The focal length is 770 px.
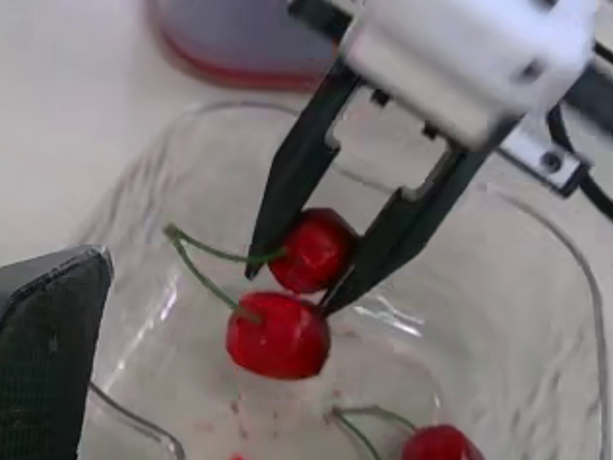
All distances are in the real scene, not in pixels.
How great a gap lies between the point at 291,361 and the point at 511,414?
10.7 cm

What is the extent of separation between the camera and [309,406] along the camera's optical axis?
0.907 feet

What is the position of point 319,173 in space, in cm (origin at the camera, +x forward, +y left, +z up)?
(23.4, -0.4, 1.7)

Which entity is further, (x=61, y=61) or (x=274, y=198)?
(x=61, y=61)

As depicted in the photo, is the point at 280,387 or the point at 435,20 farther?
the point at 280,387

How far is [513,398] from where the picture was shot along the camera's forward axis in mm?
310

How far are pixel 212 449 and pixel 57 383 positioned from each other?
0.18 m

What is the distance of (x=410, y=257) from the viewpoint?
9.09 inches

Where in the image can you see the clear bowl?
[590, 391]

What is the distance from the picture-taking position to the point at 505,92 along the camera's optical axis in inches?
6.10

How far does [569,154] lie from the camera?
190 millimetres

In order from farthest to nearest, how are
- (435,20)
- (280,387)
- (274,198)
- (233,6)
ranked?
1. (233,6)
2. (280,387)
3. (274,198)
4. (435,20)

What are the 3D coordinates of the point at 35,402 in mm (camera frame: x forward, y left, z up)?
(75, 27, -17)

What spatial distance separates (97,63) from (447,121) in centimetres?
27.6

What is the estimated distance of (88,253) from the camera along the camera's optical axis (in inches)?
3.66

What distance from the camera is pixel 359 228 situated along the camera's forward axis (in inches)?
14.00

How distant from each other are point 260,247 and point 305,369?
4.3 centimetres

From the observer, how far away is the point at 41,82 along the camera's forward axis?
1.223 ft
